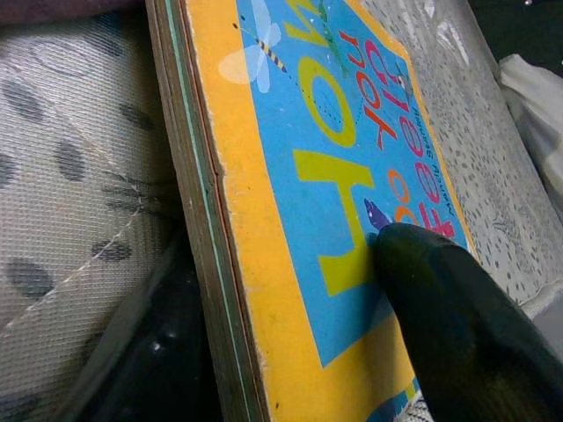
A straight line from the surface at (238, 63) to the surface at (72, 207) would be 0.051 m long.
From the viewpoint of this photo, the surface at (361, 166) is 0.124 m away.
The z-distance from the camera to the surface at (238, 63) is 0.088 m.
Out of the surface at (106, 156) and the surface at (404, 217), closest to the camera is the surface at (106, 156).
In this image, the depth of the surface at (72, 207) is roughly 0.078 m.
